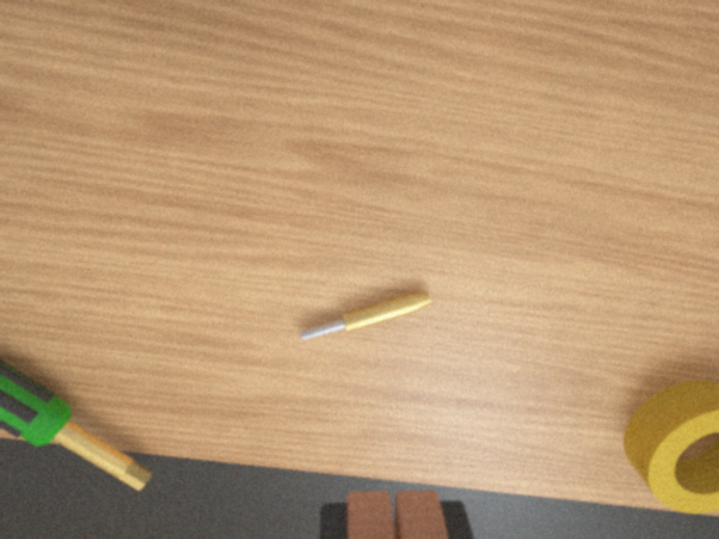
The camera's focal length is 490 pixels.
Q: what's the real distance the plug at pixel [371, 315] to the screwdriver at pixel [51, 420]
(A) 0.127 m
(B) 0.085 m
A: (A) 0.127 m
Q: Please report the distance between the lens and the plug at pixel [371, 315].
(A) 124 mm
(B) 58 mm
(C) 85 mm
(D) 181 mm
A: (D) 181 mm
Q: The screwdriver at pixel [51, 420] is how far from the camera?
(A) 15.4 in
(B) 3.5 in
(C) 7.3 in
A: (C) 7.3 in
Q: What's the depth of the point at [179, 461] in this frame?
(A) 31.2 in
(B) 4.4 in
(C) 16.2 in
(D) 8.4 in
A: (D) 8.4 in
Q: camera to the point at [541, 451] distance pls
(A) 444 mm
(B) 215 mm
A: (B) 215 mm
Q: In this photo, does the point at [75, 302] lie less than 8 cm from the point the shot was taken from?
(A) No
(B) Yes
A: (A) No
